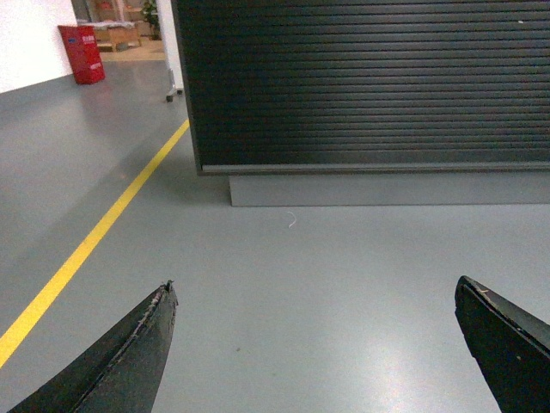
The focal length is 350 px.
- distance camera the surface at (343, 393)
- roughly 66.6 cm
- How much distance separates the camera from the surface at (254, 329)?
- roughly 79.6 cm
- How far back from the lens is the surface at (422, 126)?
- roughly 105.9 cm
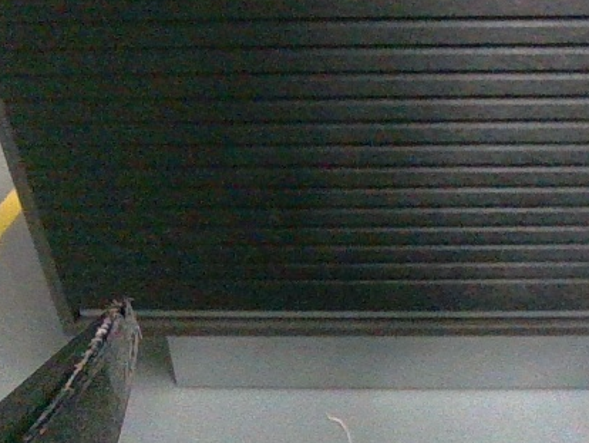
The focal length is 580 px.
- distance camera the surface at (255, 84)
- roughly 46.5 cm
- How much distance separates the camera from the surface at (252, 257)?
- roughly 58.2 cm
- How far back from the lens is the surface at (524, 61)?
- roughly 45.3 cm
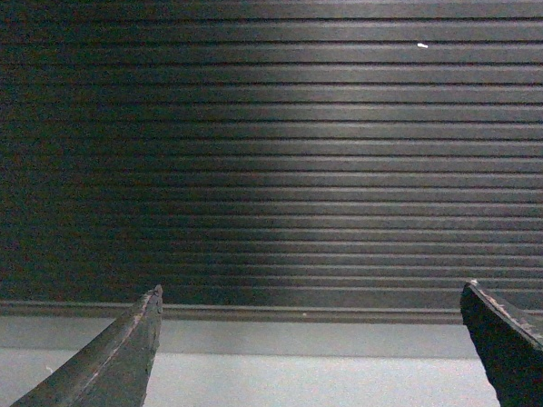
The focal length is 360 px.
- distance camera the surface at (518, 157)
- roughly 45.5 cm
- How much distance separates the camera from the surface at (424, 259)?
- roughly 52.8 cm
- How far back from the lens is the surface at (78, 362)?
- roughly 7.3 cm
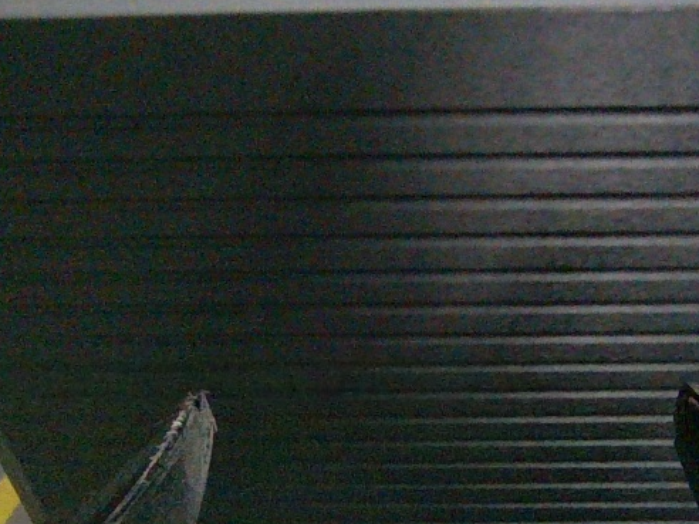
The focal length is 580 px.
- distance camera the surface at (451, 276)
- roughly 30.9 cm
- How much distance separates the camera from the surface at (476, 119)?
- roughly 26.7 cm
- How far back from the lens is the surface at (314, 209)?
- roughly 29.5 cm
